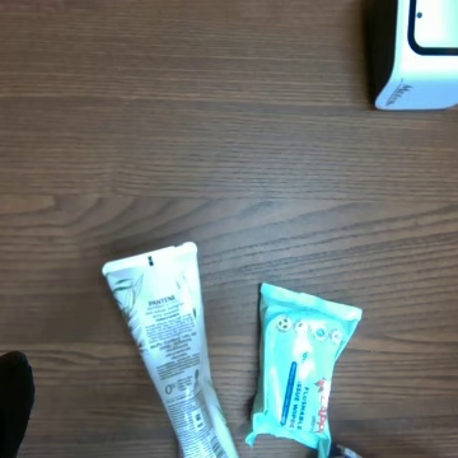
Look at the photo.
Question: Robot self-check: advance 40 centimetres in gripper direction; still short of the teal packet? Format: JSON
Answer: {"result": false}

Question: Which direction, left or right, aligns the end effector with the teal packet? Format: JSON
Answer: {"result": "right"}

